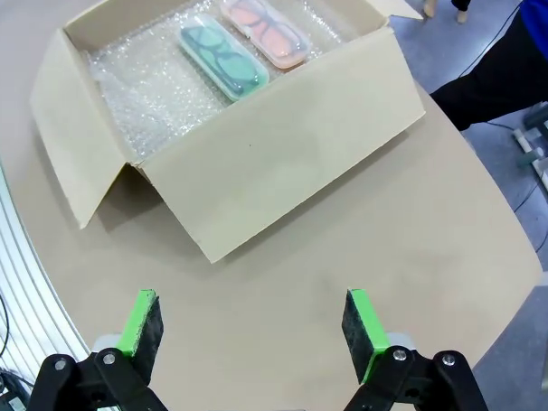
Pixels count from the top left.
what depth is the spot at pixel (307, 328) at
A. 8.3in
B. 2.7in
C. 14.4in
D. 4.7in
C
Is the spot at pixel (427, 81) or the spot at pixel (445, 284) the nearer one?
A. the spot at pixel (445, 284)
B. the spot at pixel (427, 81)
A
How far is the spot at pixel (445, 284) away from the spot at pixel (540, 336)?
A. 58.0in
B. 26.9in
A
